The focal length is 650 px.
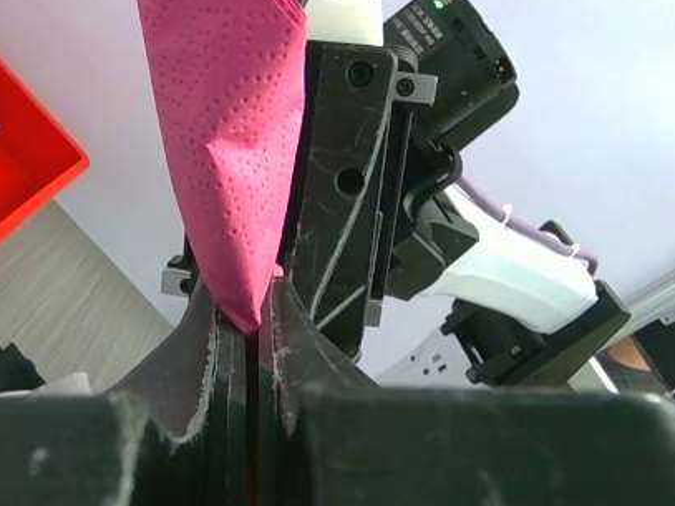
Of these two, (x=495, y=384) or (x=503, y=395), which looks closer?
(x=503, y=395)

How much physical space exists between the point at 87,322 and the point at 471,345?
422mm

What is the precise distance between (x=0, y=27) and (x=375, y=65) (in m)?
0.745

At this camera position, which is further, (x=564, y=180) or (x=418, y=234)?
(x=564, y=180)

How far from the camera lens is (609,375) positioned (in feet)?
3.602

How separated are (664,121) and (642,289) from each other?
0.226 metres

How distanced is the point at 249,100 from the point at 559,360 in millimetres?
474

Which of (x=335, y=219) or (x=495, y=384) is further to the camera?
(x=495, y=384)

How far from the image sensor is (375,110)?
0.193 m

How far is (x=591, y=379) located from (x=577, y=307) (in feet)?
2.111

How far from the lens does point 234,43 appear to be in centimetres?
8.7

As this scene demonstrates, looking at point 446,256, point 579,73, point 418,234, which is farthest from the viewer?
point 579,73

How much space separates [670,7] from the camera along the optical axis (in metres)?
0.766

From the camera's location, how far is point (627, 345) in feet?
3.560

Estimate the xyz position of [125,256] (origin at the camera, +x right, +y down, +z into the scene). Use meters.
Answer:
(-0.295, 0.005, 0.880)

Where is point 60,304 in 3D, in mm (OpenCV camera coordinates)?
(-305, 57, 693)

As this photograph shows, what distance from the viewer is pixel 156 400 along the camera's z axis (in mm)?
77

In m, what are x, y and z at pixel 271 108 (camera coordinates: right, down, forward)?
(-0.010, -0.021, 0.093)

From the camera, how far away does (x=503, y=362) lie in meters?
0.531

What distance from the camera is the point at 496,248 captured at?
0.412 m

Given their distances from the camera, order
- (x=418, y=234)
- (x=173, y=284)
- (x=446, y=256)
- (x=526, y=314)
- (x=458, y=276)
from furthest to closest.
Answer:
1. (x=526, y=314)
2. (x=458, y=276)
3. (x=446, y=256)
4. (x=418, y=234)
5. (x=173, y=284)

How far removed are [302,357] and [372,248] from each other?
12.0 centimetres

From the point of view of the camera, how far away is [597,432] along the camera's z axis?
3.6 cm
